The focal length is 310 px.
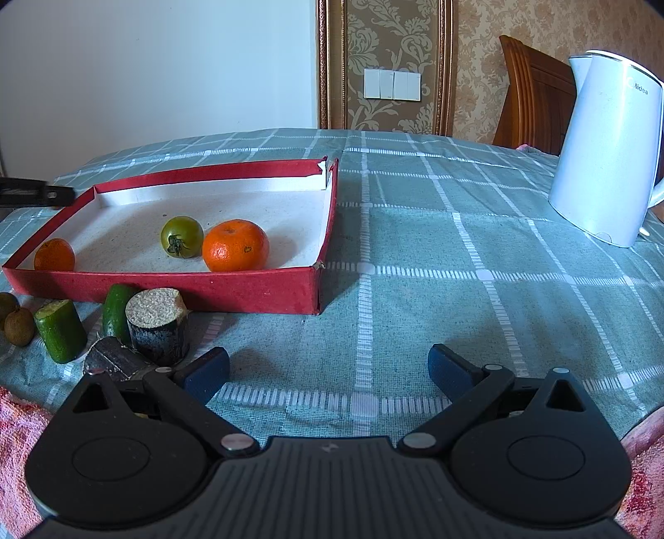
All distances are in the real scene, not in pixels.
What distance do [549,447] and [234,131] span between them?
986mm

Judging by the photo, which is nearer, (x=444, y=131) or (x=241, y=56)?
(x=241, y=56)

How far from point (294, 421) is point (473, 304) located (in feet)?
0.444

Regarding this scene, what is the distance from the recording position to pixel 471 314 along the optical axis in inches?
7.17

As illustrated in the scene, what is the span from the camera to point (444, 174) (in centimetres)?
38.7

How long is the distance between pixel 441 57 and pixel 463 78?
140mm

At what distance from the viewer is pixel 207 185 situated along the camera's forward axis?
320 millimetres

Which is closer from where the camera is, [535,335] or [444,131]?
[535,335]

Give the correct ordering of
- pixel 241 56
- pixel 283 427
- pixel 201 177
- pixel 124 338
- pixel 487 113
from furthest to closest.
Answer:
pixel 487 113
pixel 241 56
pixel 201 177
pixel 124 338
pixel 283 427

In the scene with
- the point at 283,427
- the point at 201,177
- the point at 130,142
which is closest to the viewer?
the point at 283,427

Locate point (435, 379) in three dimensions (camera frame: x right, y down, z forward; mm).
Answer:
(49, 48, 131)

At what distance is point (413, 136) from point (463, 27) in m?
0.611

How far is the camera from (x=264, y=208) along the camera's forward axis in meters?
0.292

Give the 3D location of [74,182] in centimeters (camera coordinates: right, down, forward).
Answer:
(-54.1, -20.0, 47.0)

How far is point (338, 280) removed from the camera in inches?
8.26

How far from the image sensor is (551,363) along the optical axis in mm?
146

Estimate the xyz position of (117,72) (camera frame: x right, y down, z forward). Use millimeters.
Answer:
(-651, -627, 629)

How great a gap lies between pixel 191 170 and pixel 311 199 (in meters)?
0.146

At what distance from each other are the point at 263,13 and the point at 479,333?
0.958 metres

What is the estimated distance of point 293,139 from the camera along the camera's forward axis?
531 mm

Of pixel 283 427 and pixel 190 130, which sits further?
pixel 190 130

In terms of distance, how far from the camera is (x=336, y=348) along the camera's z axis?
0.540ft

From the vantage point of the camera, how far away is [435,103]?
2.652ft
